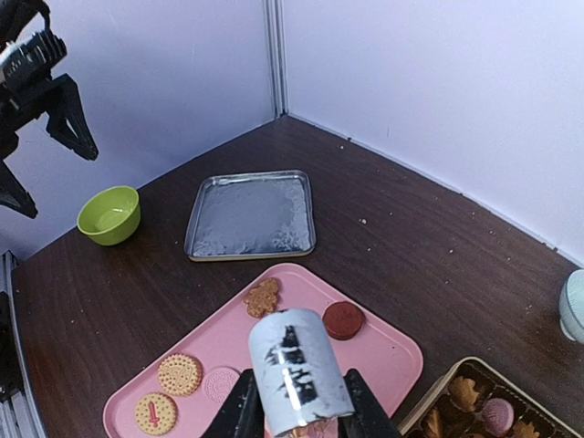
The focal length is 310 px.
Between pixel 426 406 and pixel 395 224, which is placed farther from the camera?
pixel 395 224

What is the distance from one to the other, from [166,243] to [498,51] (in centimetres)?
58.0

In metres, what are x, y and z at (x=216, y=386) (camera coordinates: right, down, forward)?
(-0.083, 0.176, 0.281)

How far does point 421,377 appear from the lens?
0.925 ft

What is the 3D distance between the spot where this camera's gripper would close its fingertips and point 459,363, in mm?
223

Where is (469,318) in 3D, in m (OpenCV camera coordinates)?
(0.213, 0.124, 0.327)

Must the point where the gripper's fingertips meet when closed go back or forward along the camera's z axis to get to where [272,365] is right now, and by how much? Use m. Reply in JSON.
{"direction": "back", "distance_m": 0.034}

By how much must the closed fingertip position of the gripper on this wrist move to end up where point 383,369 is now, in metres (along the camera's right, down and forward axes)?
(0.090, 0.106, 0.199)

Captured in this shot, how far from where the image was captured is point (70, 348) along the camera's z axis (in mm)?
305

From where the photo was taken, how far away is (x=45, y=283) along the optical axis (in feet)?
1.247

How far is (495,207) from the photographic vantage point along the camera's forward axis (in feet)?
1.572

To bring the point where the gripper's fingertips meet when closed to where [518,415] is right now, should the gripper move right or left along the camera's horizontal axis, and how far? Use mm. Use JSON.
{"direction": "right", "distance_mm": 207}

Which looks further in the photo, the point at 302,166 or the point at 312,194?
the point at 302,166

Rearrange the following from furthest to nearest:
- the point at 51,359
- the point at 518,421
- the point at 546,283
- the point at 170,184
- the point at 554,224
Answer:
1. the point at 170,184
2. the point at 554,224
3. the point at 546,283
4. the point at 51,359
5. the point at 518,421

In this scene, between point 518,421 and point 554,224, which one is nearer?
point 518,421

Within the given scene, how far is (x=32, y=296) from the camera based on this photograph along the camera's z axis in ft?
1.180

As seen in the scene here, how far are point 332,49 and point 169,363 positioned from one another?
0.612 meters

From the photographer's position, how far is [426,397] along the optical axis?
24.7 centimetres

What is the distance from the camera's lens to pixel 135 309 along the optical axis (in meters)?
0.354

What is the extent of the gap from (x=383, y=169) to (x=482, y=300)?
0.986 feet

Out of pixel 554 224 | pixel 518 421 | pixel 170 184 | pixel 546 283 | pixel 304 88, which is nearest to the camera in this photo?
pixel 518 421

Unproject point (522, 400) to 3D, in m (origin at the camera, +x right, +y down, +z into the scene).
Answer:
(0.213, 0.172, 0.201)

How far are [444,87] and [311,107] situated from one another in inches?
13.22

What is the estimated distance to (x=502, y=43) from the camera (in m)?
0.334

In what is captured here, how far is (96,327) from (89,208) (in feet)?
0.692

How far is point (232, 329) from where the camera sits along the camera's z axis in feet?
1.095

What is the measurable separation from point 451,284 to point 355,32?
1.543ft
